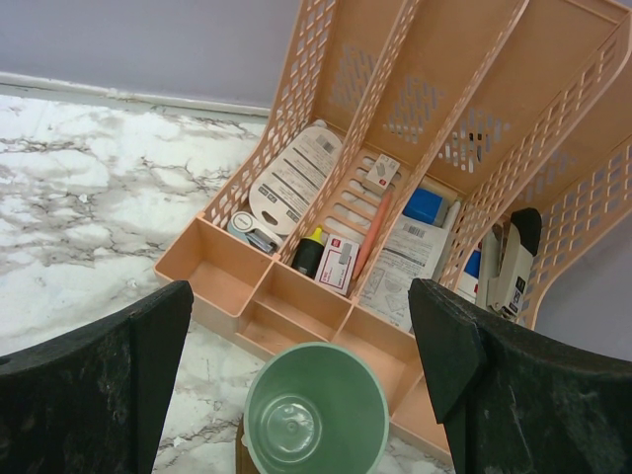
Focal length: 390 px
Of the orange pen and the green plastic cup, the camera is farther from the orange pen.
